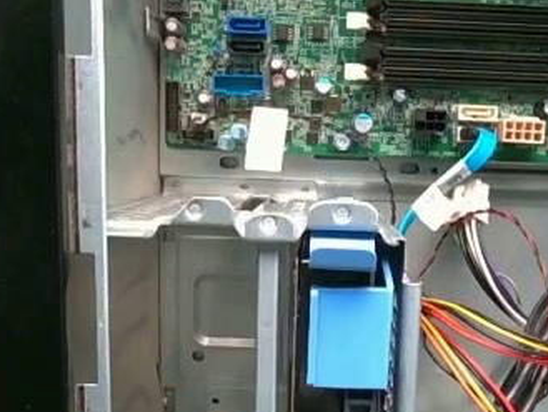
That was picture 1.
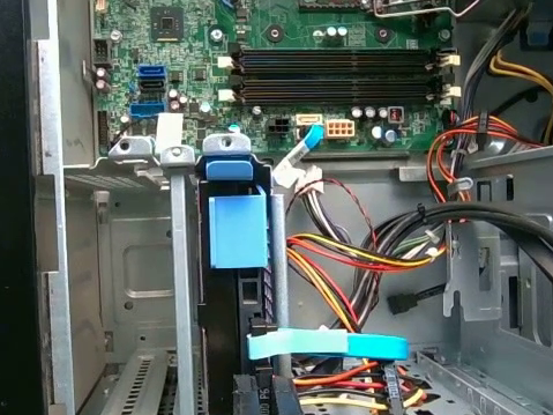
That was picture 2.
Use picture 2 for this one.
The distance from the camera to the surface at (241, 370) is 16.8 cm.
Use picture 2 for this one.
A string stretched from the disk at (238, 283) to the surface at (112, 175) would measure 7.9 cm.
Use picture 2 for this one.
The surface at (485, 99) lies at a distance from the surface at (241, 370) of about 27.6 cm.
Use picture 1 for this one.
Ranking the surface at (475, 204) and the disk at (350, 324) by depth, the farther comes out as the surface at (475, 204).
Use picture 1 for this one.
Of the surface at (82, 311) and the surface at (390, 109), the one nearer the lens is the surface at (82, 311).
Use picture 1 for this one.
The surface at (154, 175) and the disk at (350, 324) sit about 15.9 cm from each other.
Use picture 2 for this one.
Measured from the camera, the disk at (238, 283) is 16.8 cm away.
